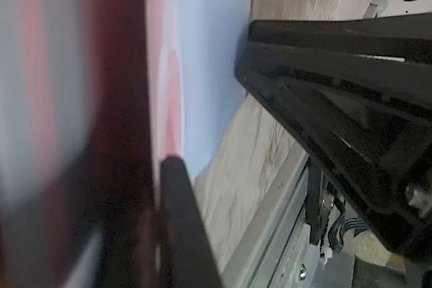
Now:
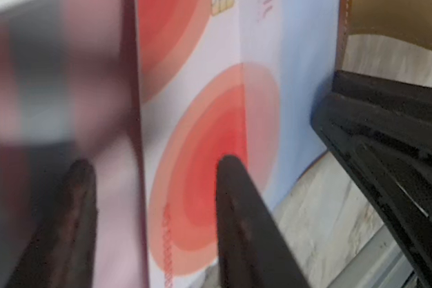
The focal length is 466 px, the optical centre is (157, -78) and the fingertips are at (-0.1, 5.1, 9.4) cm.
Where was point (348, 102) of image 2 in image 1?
[267, 48]
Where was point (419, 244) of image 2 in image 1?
[340, 165]
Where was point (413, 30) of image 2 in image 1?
out of view
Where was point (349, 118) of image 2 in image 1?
[270, 62]
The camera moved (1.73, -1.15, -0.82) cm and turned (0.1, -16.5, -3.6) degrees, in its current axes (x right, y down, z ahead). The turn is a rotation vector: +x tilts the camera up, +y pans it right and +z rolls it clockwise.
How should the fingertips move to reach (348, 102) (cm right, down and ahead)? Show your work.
Same point in image 1: (267, 48)
Lens distortion: small
Corrected for the turn = (267, 48) rotated by (-0.1, 16.5, 3.6) degrees = (414, 76)
Disparity in x = 414 - 348 = 66 px
Pixels from centre = 414 - 157 = 257 px
Depth = (focal length × move right - pixels from centre × move ahead) / disparity = (466 × 1.73 - 257 × (-0.82)) / 66 = (806.18 - (-210.74)) / 66 = 1016.92 / 66 = 15.4 cm
Right of the camera ≈ 6.4 cm
Down from the camera ≈ 5.6 cm
From the fingertips = (right, down, depth) - fingertips = (6.4, 5.6, 15.4) - (-0.1, 5.1, 9.4) = (6.5, 0.5, 6.0) cm
Between the fingers? no
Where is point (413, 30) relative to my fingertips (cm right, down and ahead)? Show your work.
Same point in image 1: out of view, so can't triangulate
Estimated depth ≈ 17.1 cm
Right of the camera ≈ 9.4 cm
Down from the camera ≈ 3.7 cm
From the fingertips = (right, down, depth) - fingertips = (9.4, 3.7, 17.1) - (-0.1, 5.1, 9.4) = (9.5, -1.4, 7.7) cm
Between the fingers? no
